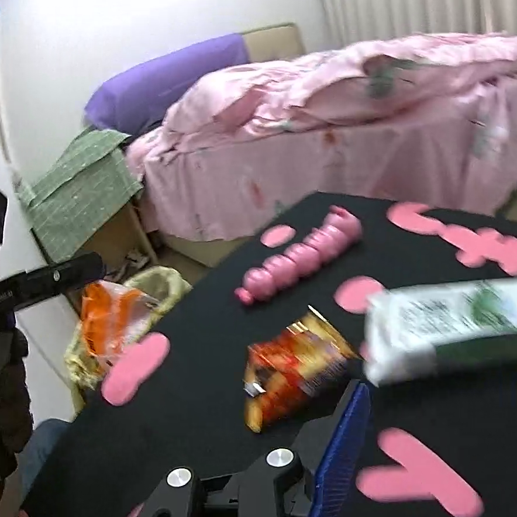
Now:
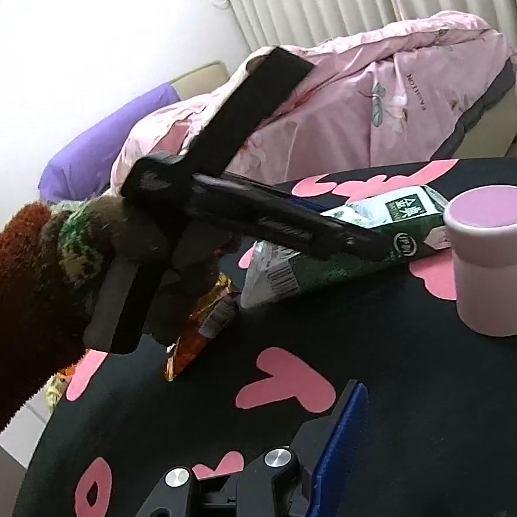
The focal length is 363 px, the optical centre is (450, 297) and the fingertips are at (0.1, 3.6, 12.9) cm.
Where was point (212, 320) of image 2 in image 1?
[321, 380]
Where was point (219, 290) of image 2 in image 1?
[328, 344]
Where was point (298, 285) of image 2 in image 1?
[433, 368]
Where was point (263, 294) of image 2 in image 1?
[394, 371]
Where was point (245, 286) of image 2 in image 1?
[373, 357]
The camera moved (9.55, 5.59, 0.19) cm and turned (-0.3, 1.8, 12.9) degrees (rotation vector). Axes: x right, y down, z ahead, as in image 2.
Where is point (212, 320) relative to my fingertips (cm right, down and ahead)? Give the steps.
Match in image 1: (321, 380)
Lens distortion: too large to triangulate
Depth: about 21.7 cm
Right of the camera: about -16.8 cm
Down from the camera: about 1.6 cm
From the fingertips = (right, down, depth) - fingertips = (-16.8, 1.6, 21.7) - (0.1, 3.6, 12.9) = (-16.9, -2.0, 8.8) cm
Is that point where the fingertips would close? no
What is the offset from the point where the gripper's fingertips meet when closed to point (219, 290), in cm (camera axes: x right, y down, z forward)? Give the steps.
Match in image 1: (328, 344)
Lens distortion: too large to triangulate
Depth: about 22.1 cm
Right of the camera: about -16.5 cm
Down from the camera: about -0.5 cm
From the fingertips = (right, down, depth) - fingertips = (-16.5, -0.5, 22.1) - (0.1, 3.6, 12.9) = (-16.6, -4.1, 9.2) cm
Is that point where the fingertips would close? no
